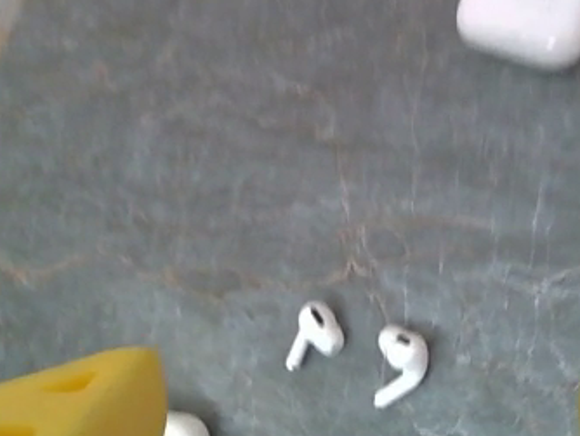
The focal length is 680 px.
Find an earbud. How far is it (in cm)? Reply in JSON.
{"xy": [403, 346], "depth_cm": 25.7}
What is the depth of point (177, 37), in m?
0.431
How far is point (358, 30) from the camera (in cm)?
33.8
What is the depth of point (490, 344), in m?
0.251
